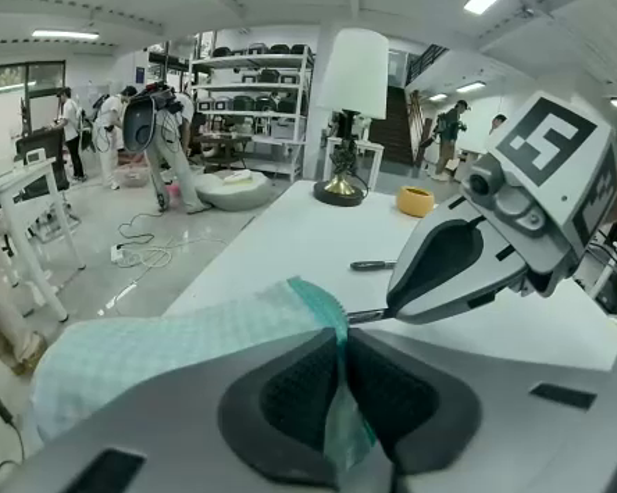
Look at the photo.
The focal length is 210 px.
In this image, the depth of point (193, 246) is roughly 5.2 feet.
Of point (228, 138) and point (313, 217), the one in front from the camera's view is point (313, 217).
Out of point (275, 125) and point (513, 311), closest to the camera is point (513, 311).
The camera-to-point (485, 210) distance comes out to 0.4 feet.
